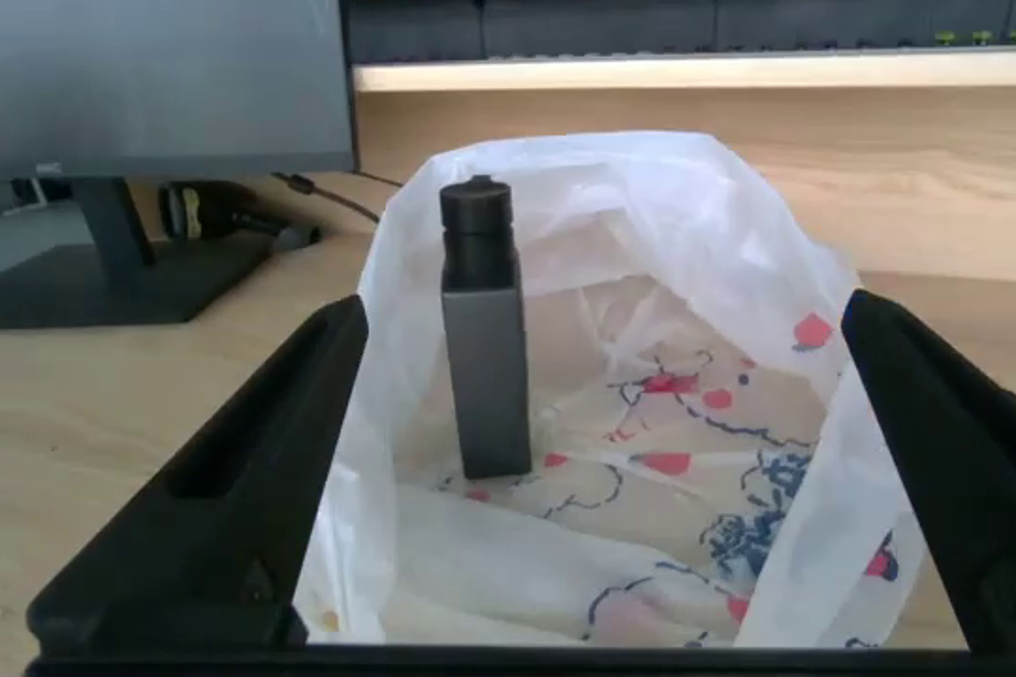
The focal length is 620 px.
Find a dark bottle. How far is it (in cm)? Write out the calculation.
Pixel: (480, 275)
Edge pixels: (446, 329), (523, 324)
Size in pixels = √((523 − 446)² + (329 − 324)²) = 77 px
True size ≈ 3.3 cm
Distance from the camera = focal length × true size / size in pixels = 620 × 3.3 / 77 = 26.6 cm
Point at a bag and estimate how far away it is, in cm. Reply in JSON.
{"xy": [706, 525], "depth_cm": 27.4}
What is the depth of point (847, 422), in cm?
22.5
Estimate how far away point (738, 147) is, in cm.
52.1
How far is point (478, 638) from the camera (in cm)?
21.9
